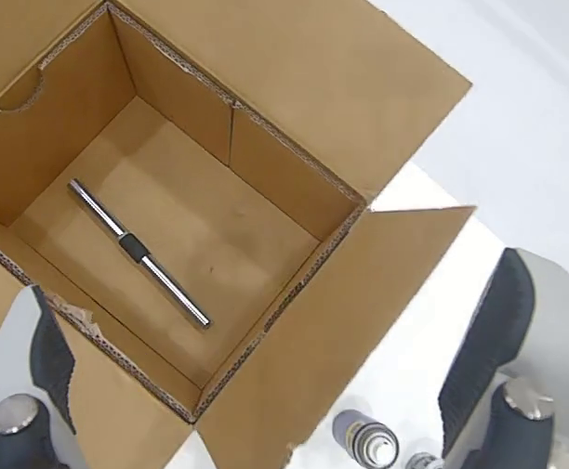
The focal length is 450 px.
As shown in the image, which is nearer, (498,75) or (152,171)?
(152,171)

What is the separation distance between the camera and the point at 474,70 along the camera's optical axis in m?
1.38

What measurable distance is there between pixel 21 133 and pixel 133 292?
19.9 cm

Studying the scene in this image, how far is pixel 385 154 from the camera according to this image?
37.8 cm

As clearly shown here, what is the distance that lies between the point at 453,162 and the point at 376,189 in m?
1.00

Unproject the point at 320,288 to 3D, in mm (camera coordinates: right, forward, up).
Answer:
(24, 353, -47)

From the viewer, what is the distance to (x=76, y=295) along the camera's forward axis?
445 millimetres

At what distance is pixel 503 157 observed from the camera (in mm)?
1320

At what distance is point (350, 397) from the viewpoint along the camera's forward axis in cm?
50.7

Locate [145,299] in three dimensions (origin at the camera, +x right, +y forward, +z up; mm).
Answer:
(-161, 498, -79)

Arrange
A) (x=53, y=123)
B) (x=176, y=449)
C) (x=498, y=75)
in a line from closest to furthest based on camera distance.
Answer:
(x=176, y=449), (x=53, y=123), (x=498, y=75)

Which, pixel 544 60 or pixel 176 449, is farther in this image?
pixel 544 60

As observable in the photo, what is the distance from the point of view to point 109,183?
0.52 meters

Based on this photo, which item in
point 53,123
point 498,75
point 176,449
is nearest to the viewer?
point 176,449

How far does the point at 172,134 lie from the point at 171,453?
0.36 m

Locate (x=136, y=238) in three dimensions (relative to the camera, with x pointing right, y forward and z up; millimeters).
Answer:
(-171, 497, -11)

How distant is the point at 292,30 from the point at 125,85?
0.785ft

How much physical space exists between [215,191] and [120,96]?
15.7 centimetres

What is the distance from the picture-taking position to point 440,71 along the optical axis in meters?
0.36

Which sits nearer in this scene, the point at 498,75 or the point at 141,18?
the point at 141,18

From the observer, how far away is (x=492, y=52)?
4.613 ft

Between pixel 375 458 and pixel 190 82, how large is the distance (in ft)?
1.26

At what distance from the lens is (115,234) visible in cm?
49.5
